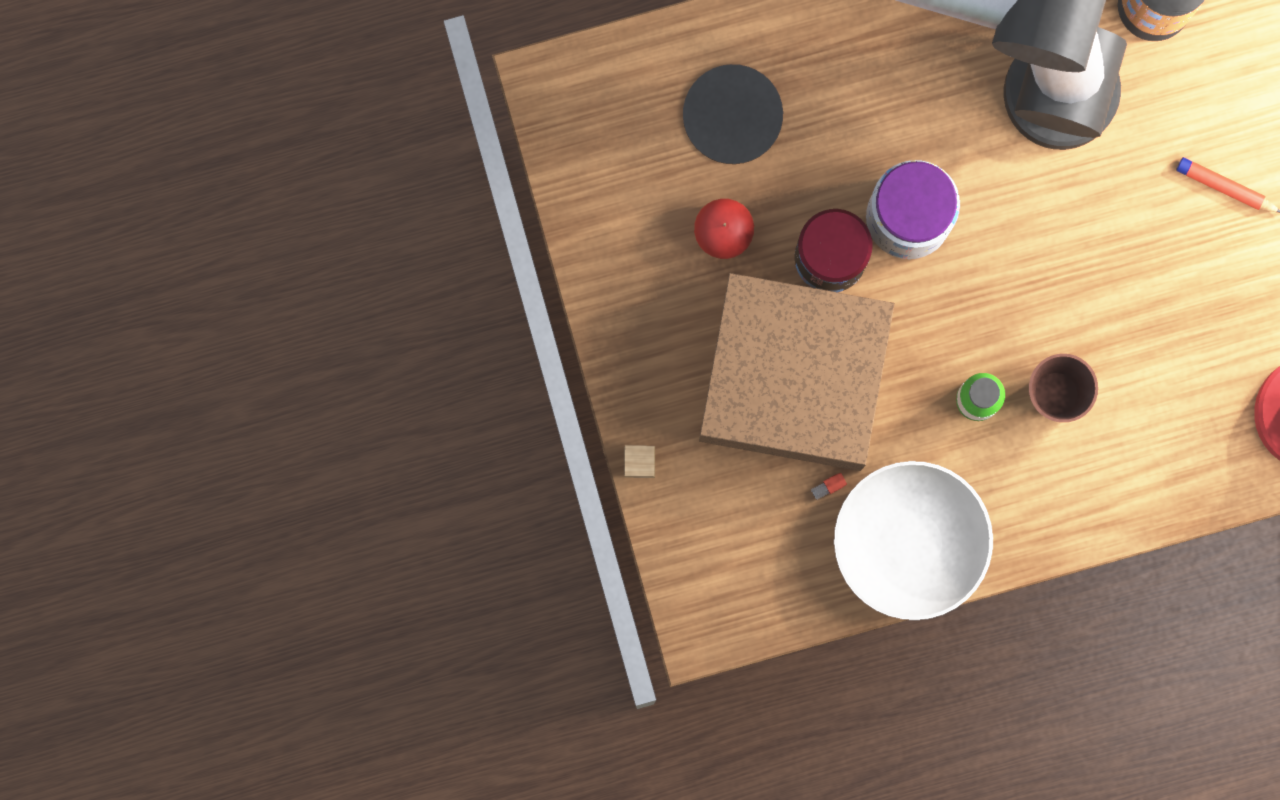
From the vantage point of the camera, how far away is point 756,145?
13.930 ft

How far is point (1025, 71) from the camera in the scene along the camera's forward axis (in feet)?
13.846

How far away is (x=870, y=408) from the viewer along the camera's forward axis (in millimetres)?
4130

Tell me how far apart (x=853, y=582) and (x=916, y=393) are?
0.685 ft

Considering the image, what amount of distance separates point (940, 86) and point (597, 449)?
2.579ft

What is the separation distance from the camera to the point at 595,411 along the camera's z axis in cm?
422.9

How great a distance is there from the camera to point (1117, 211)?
4244 millimetres

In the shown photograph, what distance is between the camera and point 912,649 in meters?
4.825

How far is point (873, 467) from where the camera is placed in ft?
13.858

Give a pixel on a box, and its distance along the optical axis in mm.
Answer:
(796,372), 4133 mm

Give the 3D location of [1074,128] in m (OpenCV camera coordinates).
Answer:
(0.434, -0.271, 4.145)

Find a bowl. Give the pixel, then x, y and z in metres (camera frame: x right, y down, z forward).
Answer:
[913,540], at (0.278, 0.143, 4.214)

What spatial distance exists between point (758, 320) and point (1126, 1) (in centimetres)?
49.6

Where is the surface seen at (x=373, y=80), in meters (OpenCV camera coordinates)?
(-0.313, -0.375, 4.877)

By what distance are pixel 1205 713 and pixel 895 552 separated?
75.4 centimetres

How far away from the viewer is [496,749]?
4.816 m

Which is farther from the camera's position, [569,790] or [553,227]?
[569,790]

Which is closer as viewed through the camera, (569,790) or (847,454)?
(847,454)
